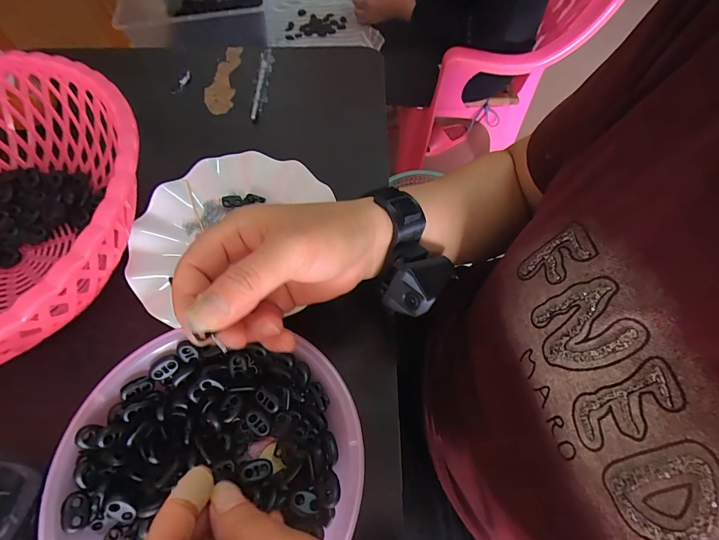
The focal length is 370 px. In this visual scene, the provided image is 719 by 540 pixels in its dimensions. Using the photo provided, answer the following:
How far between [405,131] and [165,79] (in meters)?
0.776

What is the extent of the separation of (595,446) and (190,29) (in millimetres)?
864

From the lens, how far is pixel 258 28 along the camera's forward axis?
2.397 ft

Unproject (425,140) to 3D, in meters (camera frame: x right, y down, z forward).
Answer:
(0.194, -0.383, 1.095)

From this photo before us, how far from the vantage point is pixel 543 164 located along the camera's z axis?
0.298 m

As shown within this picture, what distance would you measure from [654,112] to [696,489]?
180mm

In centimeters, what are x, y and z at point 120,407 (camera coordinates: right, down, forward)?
(-16.9, 9.7, 26.2)

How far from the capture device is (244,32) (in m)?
0.729

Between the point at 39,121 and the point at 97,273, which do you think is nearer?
the point at 97,273

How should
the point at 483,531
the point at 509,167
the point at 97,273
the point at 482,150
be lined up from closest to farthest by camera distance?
the point at 97,273, the point at 483,531, the point at 509,167, the point at 482,150

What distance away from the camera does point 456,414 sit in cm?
34.1

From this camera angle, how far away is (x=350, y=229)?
0.226 m

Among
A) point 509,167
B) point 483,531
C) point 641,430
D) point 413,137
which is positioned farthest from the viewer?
point 413,137

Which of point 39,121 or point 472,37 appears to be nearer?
point 39,121

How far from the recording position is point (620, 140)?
20.9cm

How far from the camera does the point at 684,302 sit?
0.536 feet

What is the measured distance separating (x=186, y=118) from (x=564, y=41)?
0.847m

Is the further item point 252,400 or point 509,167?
point 509,167

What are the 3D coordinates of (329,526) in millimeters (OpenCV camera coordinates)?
(-19, 158, 229)

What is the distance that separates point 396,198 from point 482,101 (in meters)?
0.914

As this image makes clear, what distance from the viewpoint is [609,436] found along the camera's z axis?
0.183 metres

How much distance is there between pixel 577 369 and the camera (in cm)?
20.1

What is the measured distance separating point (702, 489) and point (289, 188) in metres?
0.347
